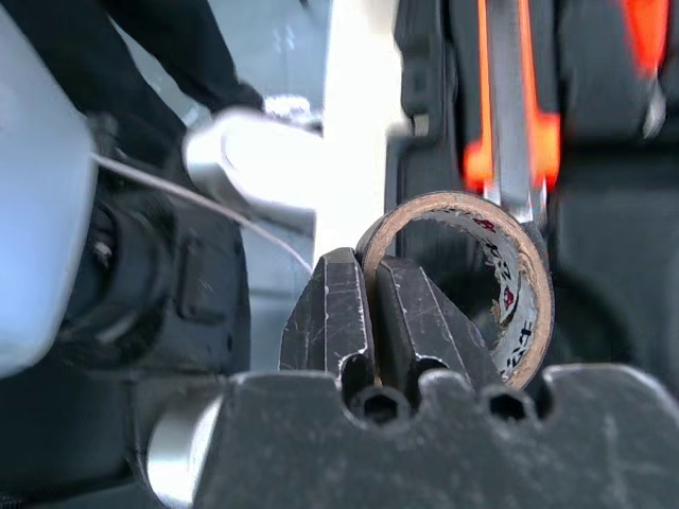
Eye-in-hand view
Q: Please verify whether the lens is less than 4 cm from pixel <388, 301>. Reply YES or NO.
A: NO.
Q: Is the small tape roll @ <508, 277> in excess of 4.3 cm from the lens? Reply YES or NO.
A: YES.
Q: What depth does the camera see pixel <521, 436> at, in centimeters? No need to be exact.
A: 5 cm.
